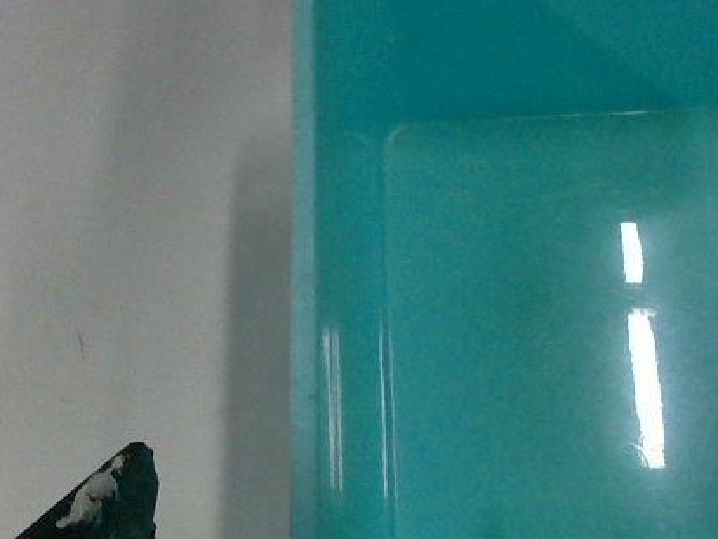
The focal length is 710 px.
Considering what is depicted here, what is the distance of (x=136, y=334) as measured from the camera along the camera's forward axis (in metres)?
0.21

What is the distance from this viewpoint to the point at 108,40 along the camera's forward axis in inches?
10.07

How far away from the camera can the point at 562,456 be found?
0.19 m

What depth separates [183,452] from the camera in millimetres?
198

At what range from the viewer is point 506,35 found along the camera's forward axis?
0.630ft

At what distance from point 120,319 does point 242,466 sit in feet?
0.19

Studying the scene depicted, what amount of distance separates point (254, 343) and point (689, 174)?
0.14 m

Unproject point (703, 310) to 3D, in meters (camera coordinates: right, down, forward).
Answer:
(0.099, 0.012, 0.198)

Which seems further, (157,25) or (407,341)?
(157,25)

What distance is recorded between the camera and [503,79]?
8.16 inches

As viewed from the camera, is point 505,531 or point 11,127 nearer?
point 505,531

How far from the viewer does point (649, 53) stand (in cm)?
19.7

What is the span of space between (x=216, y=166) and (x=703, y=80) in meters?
0.15

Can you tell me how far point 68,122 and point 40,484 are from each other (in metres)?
0.12

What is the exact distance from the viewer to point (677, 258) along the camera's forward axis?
20.3cm

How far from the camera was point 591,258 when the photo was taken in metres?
0.21

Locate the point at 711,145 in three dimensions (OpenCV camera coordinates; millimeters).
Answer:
(108, -38, 214)

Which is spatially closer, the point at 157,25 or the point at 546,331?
the point at 546,331

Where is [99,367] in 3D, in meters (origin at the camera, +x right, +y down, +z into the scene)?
(-0.076, 0.029, 0.209)

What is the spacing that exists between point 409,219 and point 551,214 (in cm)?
4.3

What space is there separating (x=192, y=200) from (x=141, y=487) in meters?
0.14
